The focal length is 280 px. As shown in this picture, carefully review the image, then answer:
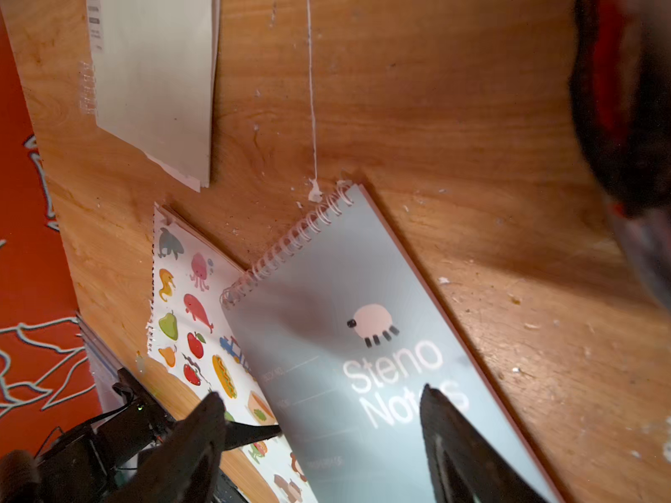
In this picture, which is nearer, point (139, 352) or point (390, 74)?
point (390, 74)

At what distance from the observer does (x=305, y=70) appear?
0.149 metres

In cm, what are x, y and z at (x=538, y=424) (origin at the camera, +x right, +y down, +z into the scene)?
(9.2, 7.3, 13.3)

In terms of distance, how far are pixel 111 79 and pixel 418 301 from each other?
332 mm

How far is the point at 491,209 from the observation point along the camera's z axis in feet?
0.395

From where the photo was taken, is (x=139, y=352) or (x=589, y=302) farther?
(x=139, y=352)

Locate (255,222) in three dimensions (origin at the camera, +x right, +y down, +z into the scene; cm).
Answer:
(-5.8, -2.0, 20.1)

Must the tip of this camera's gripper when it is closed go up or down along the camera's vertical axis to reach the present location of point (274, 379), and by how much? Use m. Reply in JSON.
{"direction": "down", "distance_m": 0.038}

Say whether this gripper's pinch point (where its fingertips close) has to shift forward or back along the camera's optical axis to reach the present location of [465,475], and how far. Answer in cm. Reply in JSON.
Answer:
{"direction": "back", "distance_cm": 2.5}

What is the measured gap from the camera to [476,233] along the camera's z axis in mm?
126

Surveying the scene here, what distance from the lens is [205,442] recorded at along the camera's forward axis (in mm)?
80

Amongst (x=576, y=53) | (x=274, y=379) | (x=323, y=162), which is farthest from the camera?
(x=274, y=379)

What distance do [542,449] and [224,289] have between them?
0.731 feet

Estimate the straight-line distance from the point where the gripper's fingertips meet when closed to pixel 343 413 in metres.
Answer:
0.100

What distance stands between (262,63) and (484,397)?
0.206m

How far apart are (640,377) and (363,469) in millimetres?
152

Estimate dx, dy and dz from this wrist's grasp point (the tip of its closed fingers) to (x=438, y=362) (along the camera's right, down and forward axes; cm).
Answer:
(5.6, 0.4, 5.1)

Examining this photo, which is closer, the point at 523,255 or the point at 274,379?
the point at 523,255

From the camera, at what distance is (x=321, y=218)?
16.0 centimetres

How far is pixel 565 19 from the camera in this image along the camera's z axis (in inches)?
3.72

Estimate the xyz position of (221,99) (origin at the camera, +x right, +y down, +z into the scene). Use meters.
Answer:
(-0.078, -0.097, 0.188)

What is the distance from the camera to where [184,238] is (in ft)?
0.806

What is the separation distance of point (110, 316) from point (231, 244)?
37.6 cm

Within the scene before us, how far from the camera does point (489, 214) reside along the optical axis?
0.121m

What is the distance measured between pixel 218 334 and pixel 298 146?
18.4 centimetres

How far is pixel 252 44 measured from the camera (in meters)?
0.163

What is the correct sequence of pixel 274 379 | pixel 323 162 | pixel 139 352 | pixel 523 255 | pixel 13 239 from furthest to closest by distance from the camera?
pixel 13 239 > pixel 139 352 > pixel 274 379 > pixel 323 162 > pixel 523 255
